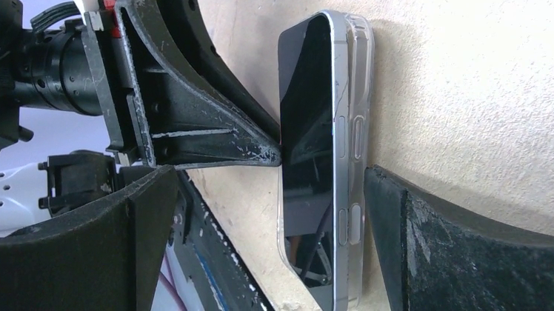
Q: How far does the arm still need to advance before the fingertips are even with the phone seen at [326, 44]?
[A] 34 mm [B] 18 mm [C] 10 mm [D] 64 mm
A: A
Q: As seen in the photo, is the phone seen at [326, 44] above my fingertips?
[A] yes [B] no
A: A
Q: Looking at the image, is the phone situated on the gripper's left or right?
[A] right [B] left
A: A
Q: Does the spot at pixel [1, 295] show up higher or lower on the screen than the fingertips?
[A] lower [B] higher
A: A
